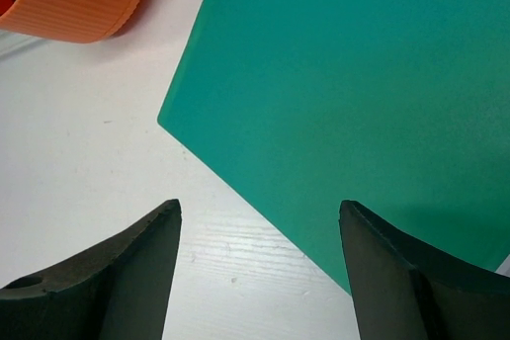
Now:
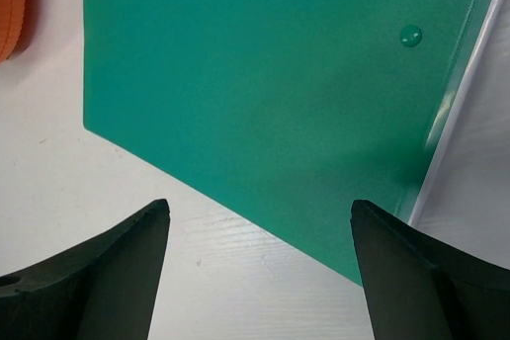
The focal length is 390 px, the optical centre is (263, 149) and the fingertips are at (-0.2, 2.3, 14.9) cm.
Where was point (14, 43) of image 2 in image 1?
[116, 29]
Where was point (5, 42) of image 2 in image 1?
[112, 26]
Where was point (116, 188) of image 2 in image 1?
[170, 186]
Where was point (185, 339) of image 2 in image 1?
out of view
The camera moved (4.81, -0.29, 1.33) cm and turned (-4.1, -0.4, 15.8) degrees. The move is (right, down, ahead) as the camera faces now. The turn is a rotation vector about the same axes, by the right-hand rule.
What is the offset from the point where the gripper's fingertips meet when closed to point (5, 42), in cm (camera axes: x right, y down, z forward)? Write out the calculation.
Match in image 1: (112, 26)
Lens distortion: small
Corrected for the turn = (112, 26) rotated by (4.1, 0.4, -15.8) degrees = (80, 42)
Shift in x = 80 - 5 = 75 px
Pixels from centre = 80 - 263 = -183 px
Depth = (focal length * move right - pixels from centre * move ahead) / shift = (390 * 4.81 - (-183) * 1.33) / 75 = (1875.9 - (-243.39)) / 75 = 2119.29 / 75 = 28.3 cm
Right of the camera ~ -19.0 cm
Down from the camera ~ -7.9 cm
Offset = (right, down, depth) - fingertips = (-19.0, -7.9, 28.3) - (-0.2, 2.3, 14.9) = (-18.8, -10.2, 13.4) cm
If I closed now, would that point be between the fingertips? no
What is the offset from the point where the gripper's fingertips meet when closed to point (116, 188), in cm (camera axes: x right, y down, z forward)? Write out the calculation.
Match in image 1: (170, 186)
Lens distortion: small
Corrected for the turn = (170, 186) rotated by (4.1, 0.4, -15.8) degrees = (183, 182)
Shift in x = 183 - 116 = 67 px
Pixels from centre = 183 - 263 = -80 px
Depth = (focal length * move right - pixels from centre * move ahead) / shift = (390 * 4.81 - (-80) * 1.33) / 67 = (1875.9 - (-106.4)) / 67 = 1982.3 / 67 = 29.6 cm
Right of the camera = (x - centre x) * depth / focal length = (116 - 263) * 29.6 / 390 = -11.2 cm
Down from the camera = (y - centre y) * depth / focal length = (188 - 149) * 29.6 / 390 = 3.0 cm
Offset = (right, down, depth) - fingertips = (-11.2, 3.0, 29.6) - (-0.2, 2.3, 14.9) = (-11.0, 0.7, 14.7) cm
If I closed now, would that point be between the fingertips? no
